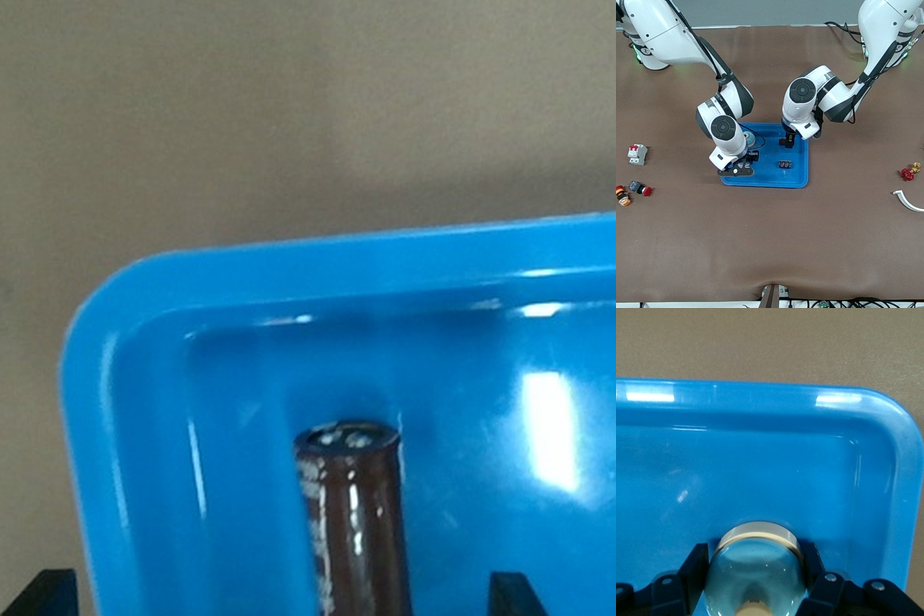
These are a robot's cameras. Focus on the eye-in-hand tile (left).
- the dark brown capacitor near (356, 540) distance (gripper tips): 0.027 meters.
